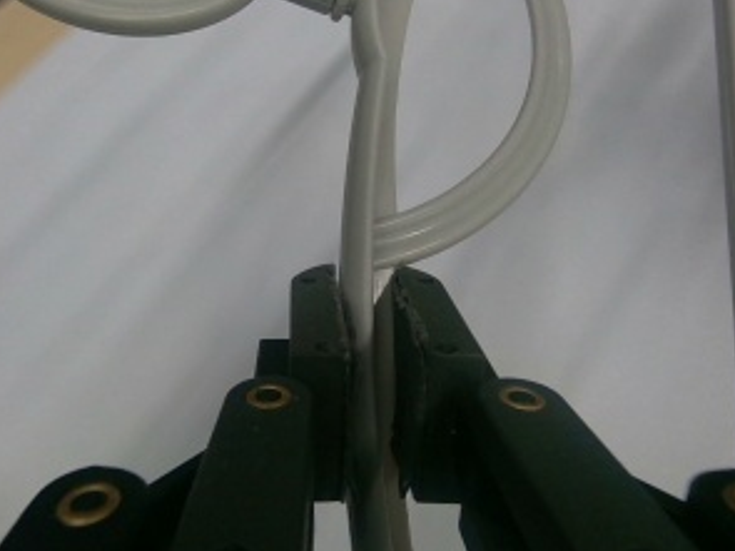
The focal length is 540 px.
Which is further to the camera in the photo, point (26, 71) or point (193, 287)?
point (26, 71)

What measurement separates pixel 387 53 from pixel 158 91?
0.237 metres

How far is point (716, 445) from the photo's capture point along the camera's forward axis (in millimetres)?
222

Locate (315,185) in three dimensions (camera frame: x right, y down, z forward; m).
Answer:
(-0.027, -0.046, 0.275)

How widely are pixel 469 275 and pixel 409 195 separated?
5.1cm

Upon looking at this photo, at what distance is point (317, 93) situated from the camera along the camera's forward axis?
0.301 m

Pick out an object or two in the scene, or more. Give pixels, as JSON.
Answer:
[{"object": "hanger", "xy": [372, 203]}]

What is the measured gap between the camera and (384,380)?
0.091 meters

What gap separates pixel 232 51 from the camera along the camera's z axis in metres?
0.316

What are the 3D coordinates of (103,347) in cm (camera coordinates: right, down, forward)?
(-12.4, 3.4, 24.1)

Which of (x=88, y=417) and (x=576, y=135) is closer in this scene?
(x=88, y=417)

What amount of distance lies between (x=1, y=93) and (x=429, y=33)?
0.278 m

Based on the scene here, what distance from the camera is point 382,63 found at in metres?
0.110

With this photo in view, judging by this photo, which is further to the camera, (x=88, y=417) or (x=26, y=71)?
(x=26, y=71)

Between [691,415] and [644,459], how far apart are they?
0.028 meters

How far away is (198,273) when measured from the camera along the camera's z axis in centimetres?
25.6

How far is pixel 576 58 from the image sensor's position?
0.304 meters

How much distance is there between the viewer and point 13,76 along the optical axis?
33.8 centimetres
